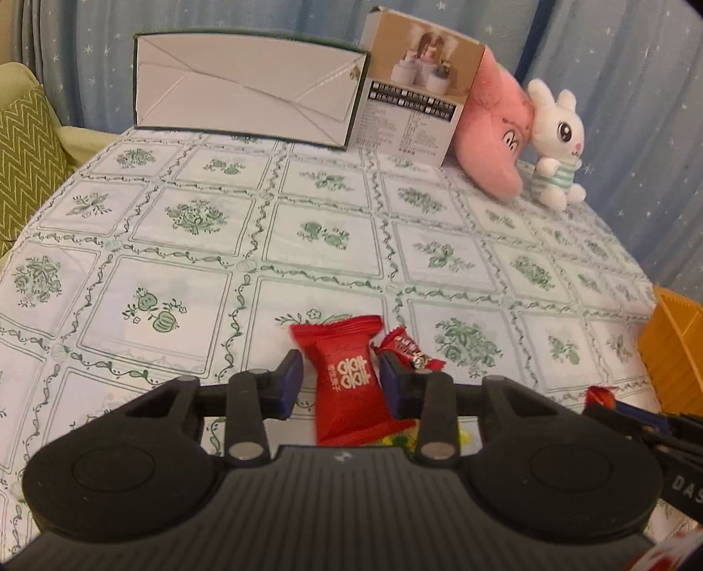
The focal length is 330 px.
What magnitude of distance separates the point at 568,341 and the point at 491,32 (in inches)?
20.87

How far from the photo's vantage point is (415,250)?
0.26 m

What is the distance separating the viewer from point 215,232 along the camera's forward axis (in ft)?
0.74

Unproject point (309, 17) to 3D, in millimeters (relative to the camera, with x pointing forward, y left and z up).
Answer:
(541, 70, 559)

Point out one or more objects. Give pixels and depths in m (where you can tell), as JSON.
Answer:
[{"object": "small red candy", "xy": [409, 349], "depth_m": 0.174}, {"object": "yellow candy", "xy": [398, 439]}, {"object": "big red packet", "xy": [352, 382], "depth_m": 0.145}]

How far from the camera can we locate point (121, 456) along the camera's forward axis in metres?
0.05

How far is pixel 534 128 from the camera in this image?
0.37 m

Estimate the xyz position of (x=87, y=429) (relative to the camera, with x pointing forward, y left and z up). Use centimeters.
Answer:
(5.3, 6.0, -3.6)

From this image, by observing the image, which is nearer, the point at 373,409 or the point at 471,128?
the point at 373,409

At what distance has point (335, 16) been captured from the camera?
0.53m

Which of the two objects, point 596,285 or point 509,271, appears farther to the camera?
point 596,285

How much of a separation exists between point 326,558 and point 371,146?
1.345 feet

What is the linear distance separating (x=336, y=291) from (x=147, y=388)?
0.424ft

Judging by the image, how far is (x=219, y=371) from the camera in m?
0.16

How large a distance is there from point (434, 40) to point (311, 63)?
0.14 meters

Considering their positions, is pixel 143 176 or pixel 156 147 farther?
pixel 156 147

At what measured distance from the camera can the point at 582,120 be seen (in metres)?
0.51

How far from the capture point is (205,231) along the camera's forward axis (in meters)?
0.22
